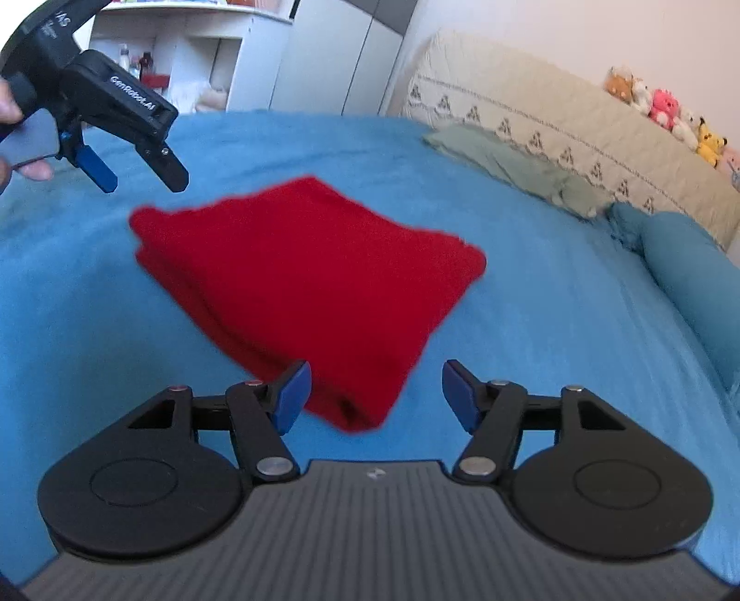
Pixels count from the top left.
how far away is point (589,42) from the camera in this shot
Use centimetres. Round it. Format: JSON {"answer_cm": 106}
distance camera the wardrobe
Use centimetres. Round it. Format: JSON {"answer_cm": 120}
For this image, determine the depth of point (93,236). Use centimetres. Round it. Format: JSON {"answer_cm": 23}
